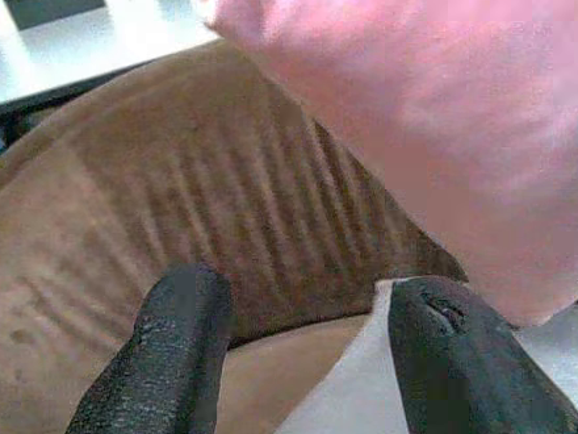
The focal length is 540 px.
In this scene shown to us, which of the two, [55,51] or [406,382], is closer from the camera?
[406,382]

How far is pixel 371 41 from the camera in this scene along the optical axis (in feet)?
0.769

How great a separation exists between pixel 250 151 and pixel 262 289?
0.591 feet

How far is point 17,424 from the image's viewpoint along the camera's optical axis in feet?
1.669

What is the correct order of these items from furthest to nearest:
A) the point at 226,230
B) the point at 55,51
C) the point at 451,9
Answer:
1. the point at 55,51
2. the point at 226,230
3. the point at 451,9

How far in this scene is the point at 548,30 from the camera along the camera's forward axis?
238mm

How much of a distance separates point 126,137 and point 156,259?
0.501 feet

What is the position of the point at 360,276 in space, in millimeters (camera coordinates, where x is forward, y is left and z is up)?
(703, -94, -80)

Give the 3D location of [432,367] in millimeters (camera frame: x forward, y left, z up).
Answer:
(77, -21, -22)

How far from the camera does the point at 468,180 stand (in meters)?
0.290

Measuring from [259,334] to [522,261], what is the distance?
446 millimetres

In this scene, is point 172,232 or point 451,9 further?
point 172,232

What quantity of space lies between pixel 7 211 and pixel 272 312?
0.349 metres

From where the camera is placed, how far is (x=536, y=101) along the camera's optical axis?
0.837 ft

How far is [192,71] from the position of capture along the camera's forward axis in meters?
0.676

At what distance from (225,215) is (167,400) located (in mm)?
608

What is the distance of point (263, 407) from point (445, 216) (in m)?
0.396

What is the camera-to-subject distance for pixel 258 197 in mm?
667

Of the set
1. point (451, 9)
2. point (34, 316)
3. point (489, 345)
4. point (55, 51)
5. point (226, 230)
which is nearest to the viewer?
point (489, 345)

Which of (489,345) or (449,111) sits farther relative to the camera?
(449,111)

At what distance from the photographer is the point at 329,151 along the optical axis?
660 mm

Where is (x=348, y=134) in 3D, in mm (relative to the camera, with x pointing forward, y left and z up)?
(287, -31, 43)

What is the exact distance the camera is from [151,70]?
2.264ft
